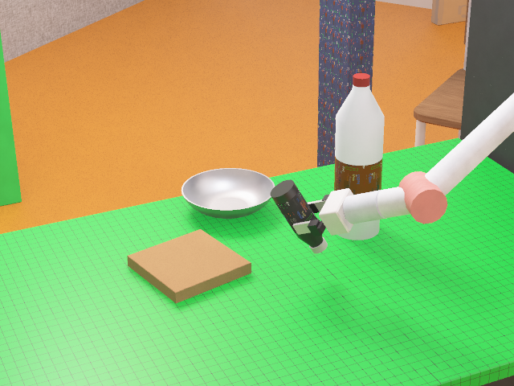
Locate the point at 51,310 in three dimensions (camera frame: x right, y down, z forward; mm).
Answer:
(-347, 199, 1797)

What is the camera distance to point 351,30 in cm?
316.6

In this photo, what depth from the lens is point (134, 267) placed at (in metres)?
1.903

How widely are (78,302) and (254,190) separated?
49.2 cm

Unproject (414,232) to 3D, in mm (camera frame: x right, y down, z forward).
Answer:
(299, 74, 2025)

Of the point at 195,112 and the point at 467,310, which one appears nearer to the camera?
the point at 467,310

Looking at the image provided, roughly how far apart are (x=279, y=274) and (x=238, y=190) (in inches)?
12.77

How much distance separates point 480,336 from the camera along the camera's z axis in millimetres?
1714

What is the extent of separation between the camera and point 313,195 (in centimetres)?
216.8

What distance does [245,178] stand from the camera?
2.176 metres

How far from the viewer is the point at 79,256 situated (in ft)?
6.427

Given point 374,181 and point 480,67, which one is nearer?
point 374,181

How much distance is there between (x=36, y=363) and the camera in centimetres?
166.4

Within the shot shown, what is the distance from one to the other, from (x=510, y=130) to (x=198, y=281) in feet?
1.905

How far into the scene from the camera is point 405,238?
2003 millimetres

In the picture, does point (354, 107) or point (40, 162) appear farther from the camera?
point (40, 162)

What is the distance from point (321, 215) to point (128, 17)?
3.780 meters
